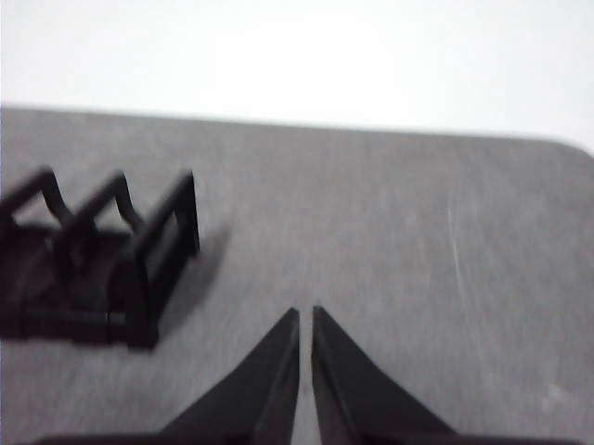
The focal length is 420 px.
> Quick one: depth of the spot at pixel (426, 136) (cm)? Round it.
67 cm
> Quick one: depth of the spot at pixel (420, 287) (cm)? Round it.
34 cm
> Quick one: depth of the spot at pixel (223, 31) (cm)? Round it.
64 cm
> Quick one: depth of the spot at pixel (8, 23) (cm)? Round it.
66 cm
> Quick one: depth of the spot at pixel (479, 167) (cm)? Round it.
57 cm
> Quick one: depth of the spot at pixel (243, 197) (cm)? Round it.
46 cm
